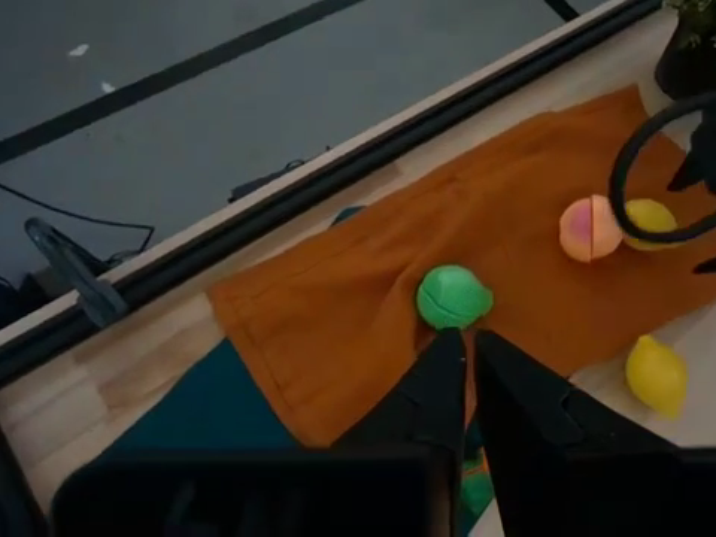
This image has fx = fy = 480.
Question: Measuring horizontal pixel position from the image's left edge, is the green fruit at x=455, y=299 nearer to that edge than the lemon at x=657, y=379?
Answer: Yes

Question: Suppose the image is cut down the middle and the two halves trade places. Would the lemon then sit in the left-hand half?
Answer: Yes

